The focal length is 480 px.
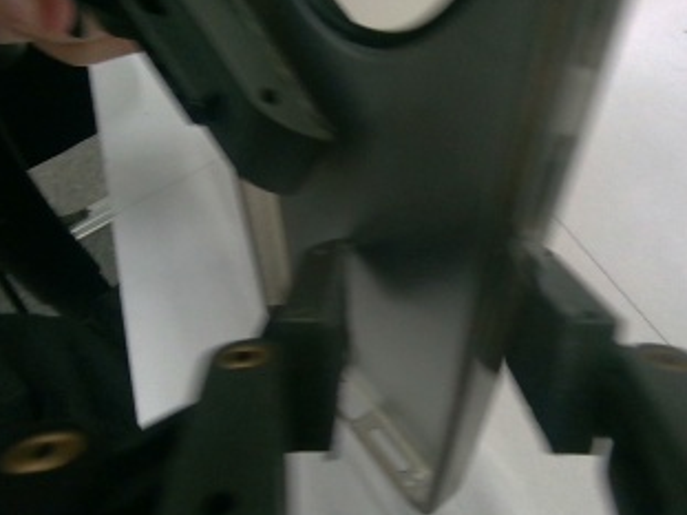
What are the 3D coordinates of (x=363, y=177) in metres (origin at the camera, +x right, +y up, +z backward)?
(0.004, 0.016, -0.099)

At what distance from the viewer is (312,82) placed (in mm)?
93

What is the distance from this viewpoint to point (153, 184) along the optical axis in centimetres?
29.2

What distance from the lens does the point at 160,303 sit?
24.4 cm

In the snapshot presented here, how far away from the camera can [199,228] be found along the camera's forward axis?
0.26 metres

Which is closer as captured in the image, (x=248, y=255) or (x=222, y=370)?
(x=222, y=370)

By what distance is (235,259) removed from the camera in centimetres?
24.4

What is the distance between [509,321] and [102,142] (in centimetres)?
31.2

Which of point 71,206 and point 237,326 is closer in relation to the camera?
point 237,326

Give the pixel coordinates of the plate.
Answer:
(420, 323)

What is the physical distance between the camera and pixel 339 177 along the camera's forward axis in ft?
0.35

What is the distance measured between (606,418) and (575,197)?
15.3cm

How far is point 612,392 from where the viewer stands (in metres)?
0.07

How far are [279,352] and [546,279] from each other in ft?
0.15

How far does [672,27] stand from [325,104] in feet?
0.79

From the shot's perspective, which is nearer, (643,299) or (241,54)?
(241,54)

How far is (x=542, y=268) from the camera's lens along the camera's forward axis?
0.269 feet

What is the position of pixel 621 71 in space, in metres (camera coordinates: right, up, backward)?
(0.139, 0.093, -0.229)
